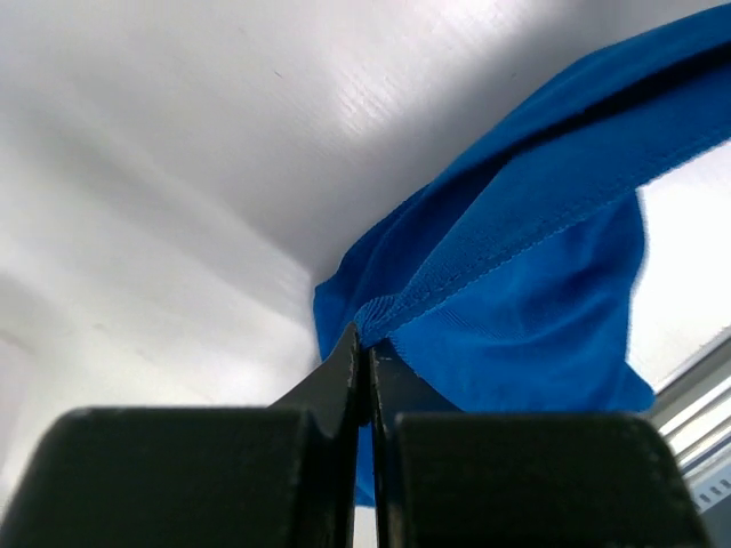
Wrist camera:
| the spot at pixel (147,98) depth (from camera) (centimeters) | 19.9 |
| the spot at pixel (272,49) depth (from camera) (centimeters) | 19.8 |
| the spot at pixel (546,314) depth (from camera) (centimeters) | 24.3 |
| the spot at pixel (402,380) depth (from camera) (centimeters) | 9.8 |
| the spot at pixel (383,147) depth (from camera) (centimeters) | 22.2 |
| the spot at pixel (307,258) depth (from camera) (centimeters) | 24.2 |
